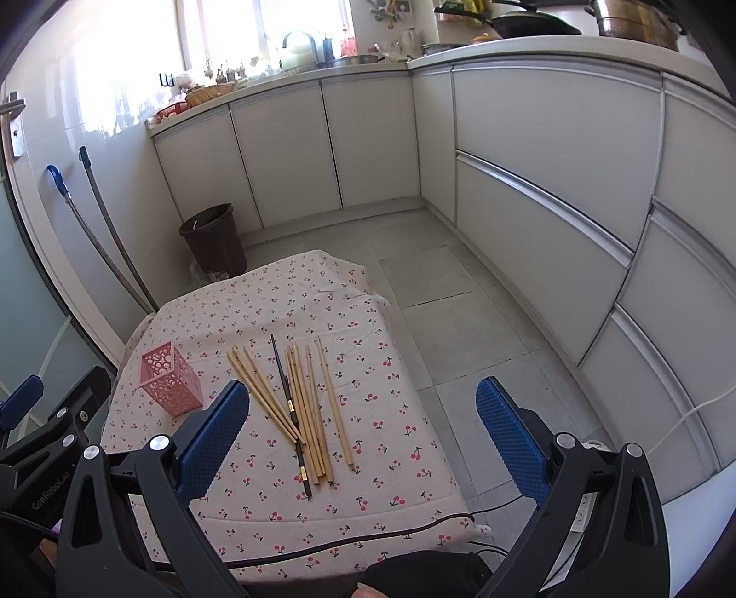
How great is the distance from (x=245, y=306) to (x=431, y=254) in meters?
0.777

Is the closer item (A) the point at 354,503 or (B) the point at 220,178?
(A) the point at 354,503

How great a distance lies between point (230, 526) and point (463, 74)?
117.3cm

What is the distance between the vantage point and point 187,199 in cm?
111.5

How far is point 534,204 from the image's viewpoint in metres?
0.575

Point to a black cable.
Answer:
(369,537)

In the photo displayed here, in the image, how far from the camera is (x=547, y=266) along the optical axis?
23.31 inches

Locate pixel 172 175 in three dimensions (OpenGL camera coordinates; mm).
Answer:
(-901, 613, -1016)

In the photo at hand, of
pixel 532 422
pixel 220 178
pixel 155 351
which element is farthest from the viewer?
pixel 220 178

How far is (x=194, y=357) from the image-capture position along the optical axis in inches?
19.37

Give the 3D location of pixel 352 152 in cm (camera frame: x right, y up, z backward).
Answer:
(-4.8, 69.4, -116.8)

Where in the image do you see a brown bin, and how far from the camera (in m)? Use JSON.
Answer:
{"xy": [214, 239], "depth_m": 1.018}

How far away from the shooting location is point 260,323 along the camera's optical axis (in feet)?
1.742

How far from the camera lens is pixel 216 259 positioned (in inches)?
42.11

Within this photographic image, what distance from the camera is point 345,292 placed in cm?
57.3

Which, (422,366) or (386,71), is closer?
(422,366)

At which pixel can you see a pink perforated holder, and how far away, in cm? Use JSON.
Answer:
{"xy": [171, 384], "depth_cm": 35.4}

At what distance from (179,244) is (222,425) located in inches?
53.94

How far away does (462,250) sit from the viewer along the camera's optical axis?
1108 millimetres

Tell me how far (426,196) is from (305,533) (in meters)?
1.382

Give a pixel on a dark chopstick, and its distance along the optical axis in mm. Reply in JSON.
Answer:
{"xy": [289, 400], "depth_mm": 393}

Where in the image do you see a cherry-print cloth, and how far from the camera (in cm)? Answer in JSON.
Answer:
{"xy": [276, 295], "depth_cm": 59.4}
